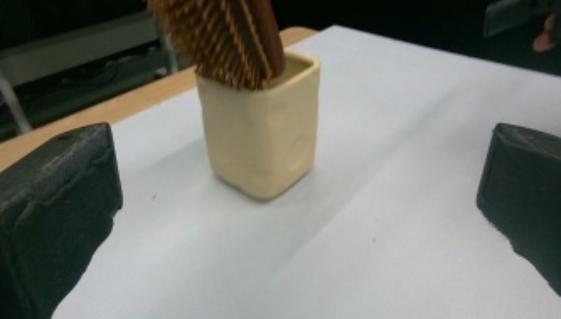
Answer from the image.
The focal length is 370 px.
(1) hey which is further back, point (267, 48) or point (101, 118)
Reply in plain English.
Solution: Looking at point (267, 48) and point (101, 118), the one further back is point (101, 118).
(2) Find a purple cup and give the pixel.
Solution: I can't see the purple cup here.
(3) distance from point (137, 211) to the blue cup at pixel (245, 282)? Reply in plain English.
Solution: This photo doesn't show any blue cup.
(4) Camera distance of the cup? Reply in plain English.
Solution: From where the picture was taken, the cup is about 27.6 cm away.
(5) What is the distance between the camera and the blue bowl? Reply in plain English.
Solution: I can't spot any blue bowl.
